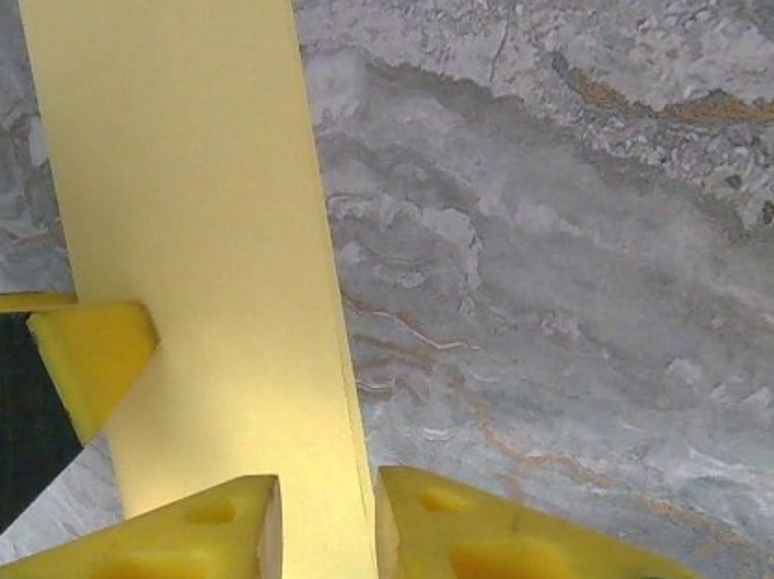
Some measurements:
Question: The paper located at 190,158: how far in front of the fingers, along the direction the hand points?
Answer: 11.9 centimeters forward.

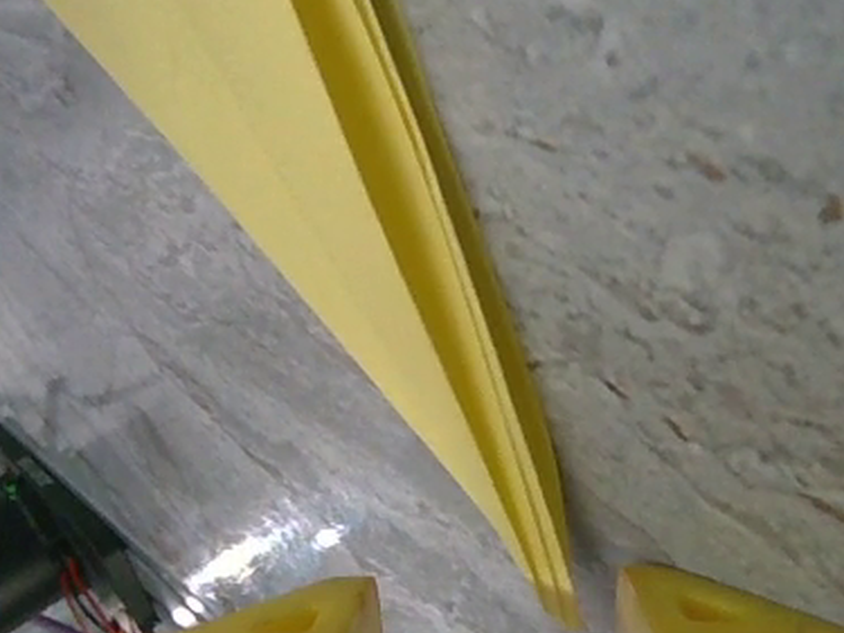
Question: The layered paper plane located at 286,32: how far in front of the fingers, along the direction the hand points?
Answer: 2.3 centimeters forward.

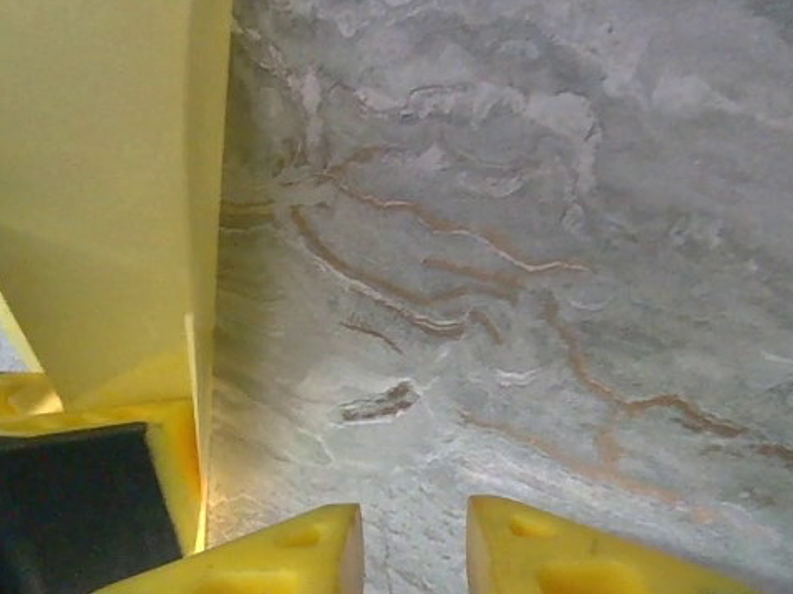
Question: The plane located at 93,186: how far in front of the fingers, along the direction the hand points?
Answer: 10.3 centimeters forward.

